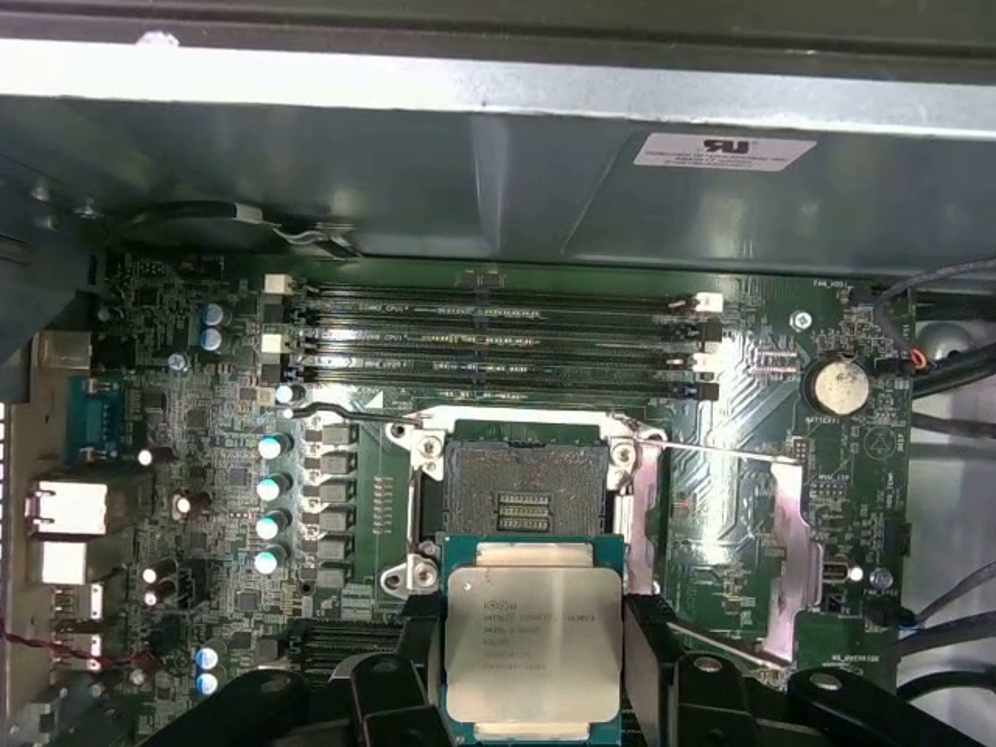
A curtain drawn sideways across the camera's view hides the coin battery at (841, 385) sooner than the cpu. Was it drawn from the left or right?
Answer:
Right.
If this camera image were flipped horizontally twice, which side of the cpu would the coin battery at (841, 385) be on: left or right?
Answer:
Right.
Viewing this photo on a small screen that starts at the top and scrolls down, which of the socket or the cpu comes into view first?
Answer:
The socket.
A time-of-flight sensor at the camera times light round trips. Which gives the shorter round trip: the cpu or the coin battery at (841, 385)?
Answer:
The cpu.
